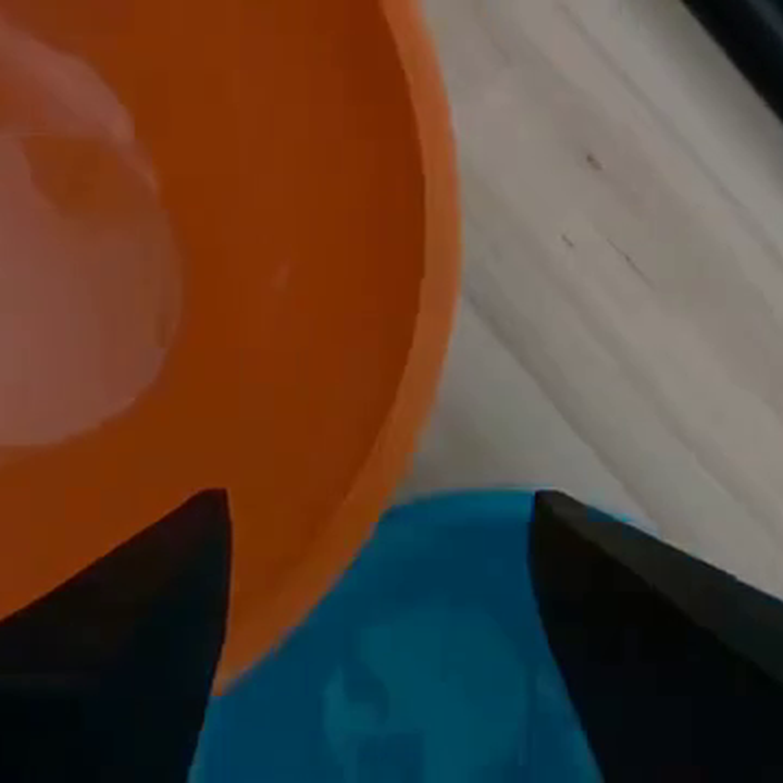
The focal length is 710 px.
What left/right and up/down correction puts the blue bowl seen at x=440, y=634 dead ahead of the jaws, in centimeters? 3.1 to the right, 9.8 down
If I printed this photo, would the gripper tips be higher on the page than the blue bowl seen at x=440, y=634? yes
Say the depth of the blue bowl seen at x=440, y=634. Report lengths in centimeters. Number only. 22.8
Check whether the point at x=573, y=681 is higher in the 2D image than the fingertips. no
